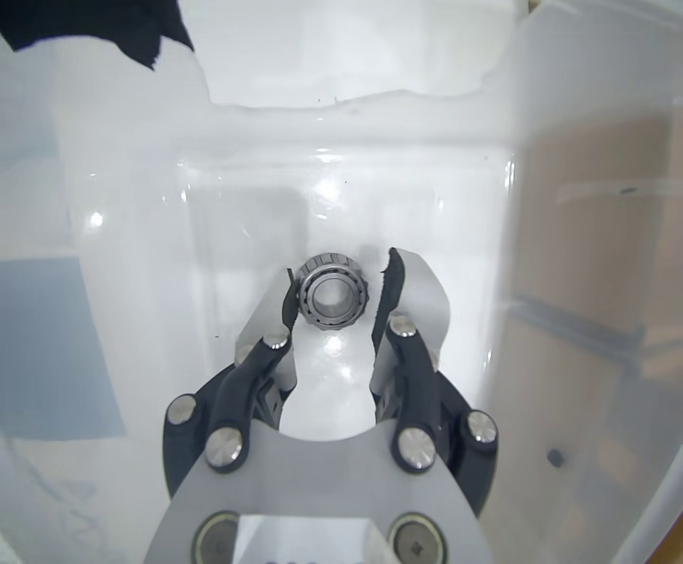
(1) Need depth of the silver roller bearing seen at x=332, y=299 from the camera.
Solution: 5.0 inches
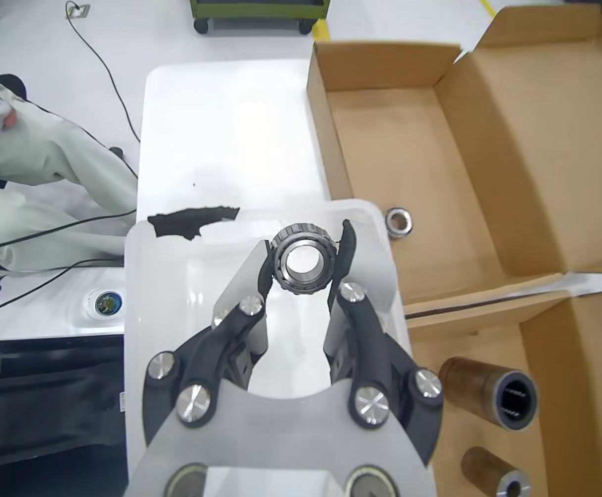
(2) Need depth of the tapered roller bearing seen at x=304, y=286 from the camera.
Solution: 5.0 inches
